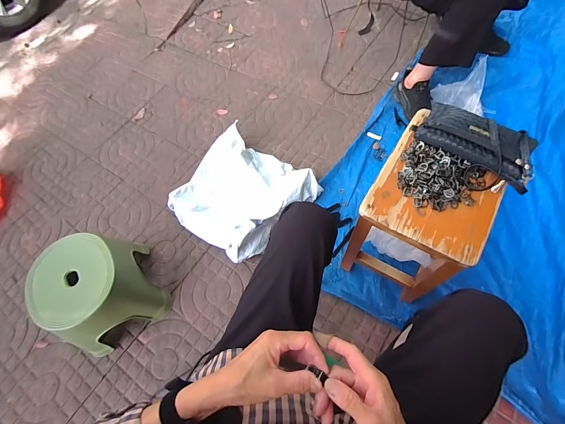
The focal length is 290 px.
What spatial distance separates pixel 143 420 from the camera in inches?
12.69

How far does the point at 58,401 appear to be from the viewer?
0.86m

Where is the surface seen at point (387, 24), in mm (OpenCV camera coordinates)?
(528, -942, 1447)

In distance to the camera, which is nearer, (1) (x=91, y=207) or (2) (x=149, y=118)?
(1) (x=91, y=207)

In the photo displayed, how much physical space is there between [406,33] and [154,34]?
4.427 ft

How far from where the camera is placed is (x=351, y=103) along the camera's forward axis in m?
1.25

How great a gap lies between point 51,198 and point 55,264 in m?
0.61

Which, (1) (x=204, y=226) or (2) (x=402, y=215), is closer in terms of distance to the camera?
(2) (x=402, y=215)

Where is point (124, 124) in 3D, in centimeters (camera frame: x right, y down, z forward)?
(-74.2, -41.3, 135.2)

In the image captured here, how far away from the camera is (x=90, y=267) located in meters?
0.78

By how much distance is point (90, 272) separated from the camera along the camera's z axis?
0.78m

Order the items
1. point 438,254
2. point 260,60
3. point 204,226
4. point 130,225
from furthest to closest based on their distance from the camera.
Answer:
point 260,60 → point 130,225 → point 204,226 → point 438,254

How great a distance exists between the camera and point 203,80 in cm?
143.7

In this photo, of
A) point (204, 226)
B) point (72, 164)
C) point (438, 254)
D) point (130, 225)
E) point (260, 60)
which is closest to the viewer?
point (438, 254)

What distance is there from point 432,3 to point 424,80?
0.809 feet

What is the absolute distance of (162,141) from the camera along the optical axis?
1266 mm

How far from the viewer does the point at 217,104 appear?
1332mm

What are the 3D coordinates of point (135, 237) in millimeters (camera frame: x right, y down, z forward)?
(-546, 95, 1069)

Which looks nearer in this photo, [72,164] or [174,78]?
[72,164]

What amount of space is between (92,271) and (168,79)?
1.07 m

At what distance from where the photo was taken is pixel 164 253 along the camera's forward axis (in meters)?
1.02

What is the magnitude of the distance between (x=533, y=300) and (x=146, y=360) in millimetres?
1164

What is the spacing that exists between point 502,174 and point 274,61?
120.2 cm
